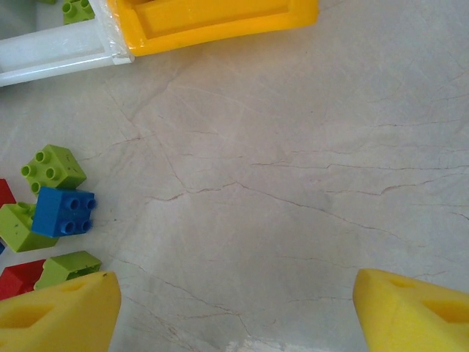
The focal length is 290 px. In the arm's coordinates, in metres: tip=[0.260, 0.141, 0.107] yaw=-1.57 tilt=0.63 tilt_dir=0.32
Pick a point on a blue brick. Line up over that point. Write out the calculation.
Blue brick: at (62, 214)
Spot straight below the gripper: (268, 250)
Error right in the picture ≈ -0.136 m
Error up in the picture ≈ 0.025 m
Picture right, in the arm's axes = (cos(yaw), sin(yaw)) = (cos(-1.57), sin(-1.57)) = (0.001, -1.000)
Picture up, in the arm's axes = (-sin(yaw), cos(yaw)) = (1.000, 0.001)
Move = error right * picture right + error up * picture up = -0.136 * (0.001, -1.000) + 0.025 * (1.000, 0.001) = (0.025, 0.136) m
New position = tip + move = (0.260, 0.141) + (0.025, 0.136) = (0.285, 0.277) m
Length of the move = sqrt(0.025^2 + 0.136^2) = 0.138 m
Lined up before the move (within 0.02 m)? 0.138 >= 0.02, so no
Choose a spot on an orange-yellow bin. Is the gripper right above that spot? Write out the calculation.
Orange-yellow bin: at (157, 26)
Spot straight below the gripper: (268, 250)
Error right in the picture ≈ -0.058 m
Error up in the picture ≈ 0.138 m
Picture right, in the arm's axes = (cos(yaw), sin(yaw)) = (cos(-1.57), sin(-1.57)) = (0.001, -1.000)
Picture up, in the arm's axes = (-sin(yaw), cos(yaw)) = (1.000, 0.001)
Move = error right * picture right + error up * picture up = -0.058 * (0.001, -1.000) + 0.138 * (1.000, 0.001) = (0.138, 0.058) m
New position = tip + move = (0.260, 0.141) + (0.138, 0.058) = (0.398, 0.199) m
Length of the move = sqrt(0.138^2 + 0.058^2) = 0.150 m
Lined up (within 0.02 m)? 0.150 >= 0.02, so no
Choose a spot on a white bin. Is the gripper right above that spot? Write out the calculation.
White bin: at (56, 49)
Spot straight below the gripper: (268, 250)
Error right in the picture ≈ -0.135 m
Error up in the picture ≈ 0.137 m
Picture right, in the arm's axes = (cos(yaw), sin(yaw)) = (cos(-1.57), sin(-1.57)) = (0.001, -1.000)
Picture up, in the arm's axes = (-sin(yaw), cos(yaw)) = (1.000, 0.001)
Move = error right * picture right + error up * picture up = -0.135 * (0.001, -1.000) + 0.137 * (1.000, 0.001) = (0.137, 0.135) m
New position = tip + move = (0.260, 0.141) + (0.137, 0.135) = (0.397, 0.276) m
Length of the move = sqrt(0.137^2 + 0.135^2) = 0.192 m
Lined up (within 0.02 m)? 0.192 >= 0.02, so no
